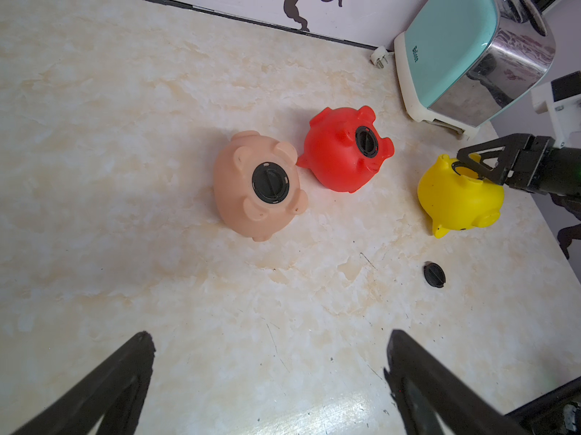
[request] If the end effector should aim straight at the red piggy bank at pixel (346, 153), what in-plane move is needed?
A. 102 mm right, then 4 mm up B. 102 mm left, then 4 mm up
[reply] A. 102 mm right, then 4 mm up
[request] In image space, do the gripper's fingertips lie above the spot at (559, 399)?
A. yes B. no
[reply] A. yes
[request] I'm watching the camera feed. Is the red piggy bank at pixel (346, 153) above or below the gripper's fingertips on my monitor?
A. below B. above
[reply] B. above
